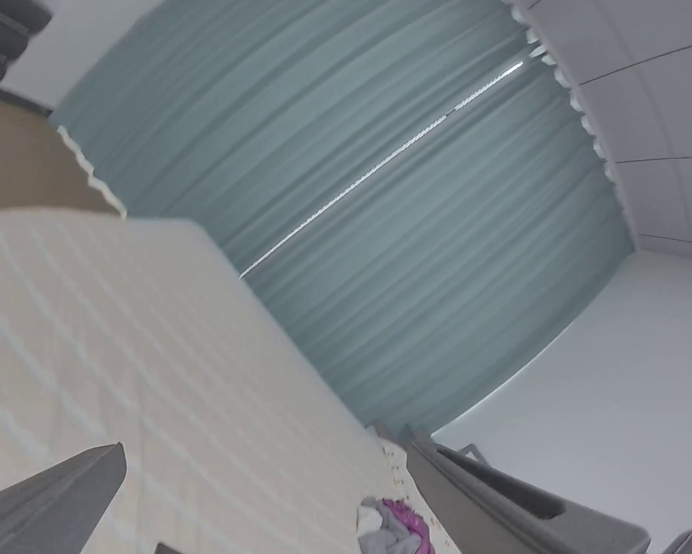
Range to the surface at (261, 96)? 152.5 cm
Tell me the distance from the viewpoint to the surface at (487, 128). 175.6 cm
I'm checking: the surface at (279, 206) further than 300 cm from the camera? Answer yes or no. no
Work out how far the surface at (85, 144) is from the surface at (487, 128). 241.5 cm
